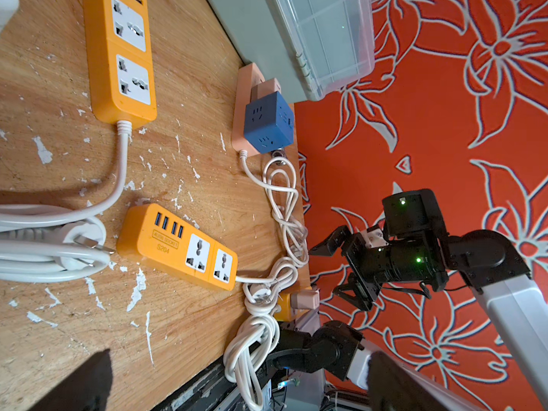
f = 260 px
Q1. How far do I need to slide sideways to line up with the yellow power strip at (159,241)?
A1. 0.073 m to the left

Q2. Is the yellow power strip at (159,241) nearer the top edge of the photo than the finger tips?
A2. yes

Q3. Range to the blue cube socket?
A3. 0.381 m

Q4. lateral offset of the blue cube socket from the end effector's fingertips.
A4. 0.049 m to the right

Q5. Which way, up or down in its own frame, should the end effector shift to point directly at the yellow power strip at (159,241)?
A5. down

